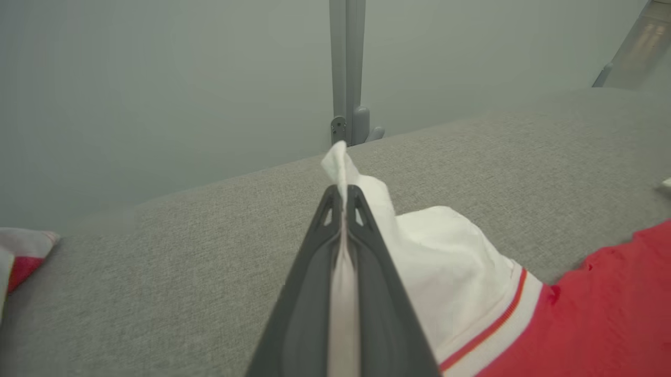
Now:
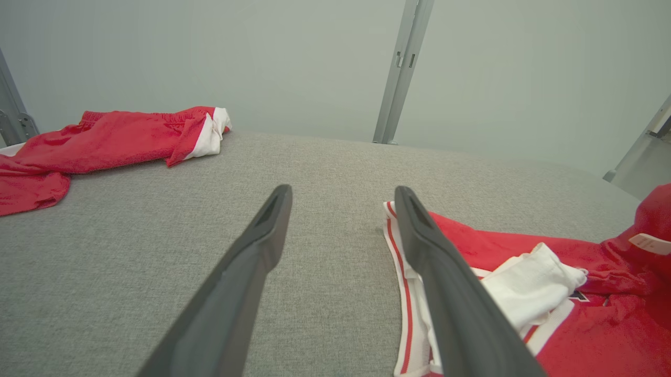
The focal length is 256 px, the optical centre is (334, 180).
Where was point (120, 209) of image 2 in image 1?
out of view
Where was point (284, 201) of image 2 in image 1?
moved
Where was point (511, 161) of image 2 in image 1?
[567, 117]
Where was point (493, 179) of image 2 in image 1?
[590, 186]
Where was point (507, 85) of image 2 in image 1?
out of view
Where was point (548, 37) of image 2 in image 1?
out of view
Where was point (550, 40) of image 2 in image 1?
out of view
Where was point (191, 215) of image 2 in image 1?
out of view
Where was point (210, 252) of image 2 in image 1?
out of view
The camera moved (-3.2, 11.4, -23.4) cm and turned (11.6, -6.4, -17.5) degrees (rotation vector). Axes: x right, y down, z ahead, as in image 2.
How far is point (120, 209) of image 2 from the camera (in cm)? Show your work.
In image 1: out of view, so can't triangulate
Depth ≈ 24.1 cm
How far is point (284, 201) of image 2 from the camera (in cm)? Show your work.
In image 1: it moved, so can't triangulate
Depth ≈ 9.3 cm
